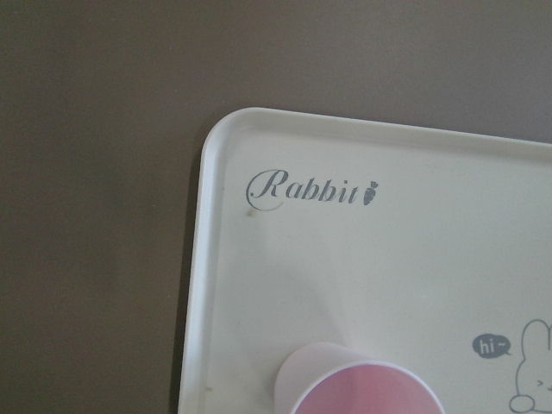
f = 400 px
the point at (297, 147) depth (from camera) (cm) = 26.4
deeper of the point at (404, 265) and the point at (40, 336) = point at (404, 265)
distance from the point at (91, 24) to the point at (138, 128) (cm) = 7.2
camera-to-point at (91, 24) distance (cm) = 25.2
